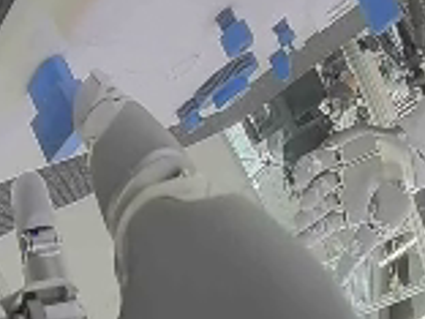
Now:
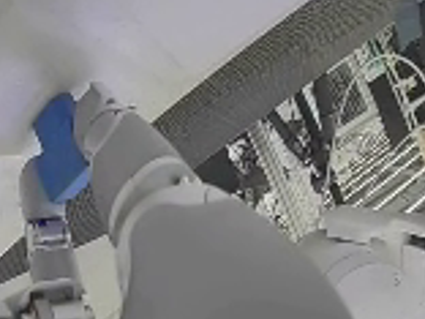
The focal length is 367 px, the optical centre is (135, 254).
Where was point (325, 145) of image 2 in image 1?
[418, 51]
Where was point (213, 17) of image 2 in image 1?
out of view
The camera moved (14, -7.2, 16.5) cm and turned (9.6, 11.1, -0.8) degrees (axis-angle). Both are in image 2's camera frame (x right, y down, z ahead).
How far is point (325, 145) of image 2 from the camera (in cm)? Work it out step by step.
In image 1: (418, 51)
Lens distortion: too large to triangulate
Estimated depth ≈ 67.1 cm
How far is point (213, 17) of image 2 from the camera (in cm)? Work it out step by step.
In image 1: out of view, so can't triangulate
Estimated depth ≈ 14.8 cm
